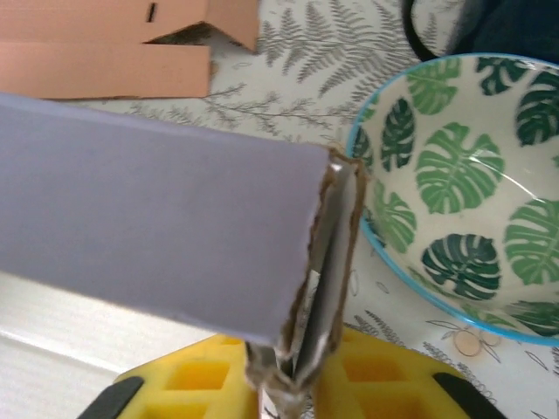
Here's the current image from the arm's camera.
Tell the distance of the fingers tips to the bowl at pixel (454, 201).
12.1 centimetres.
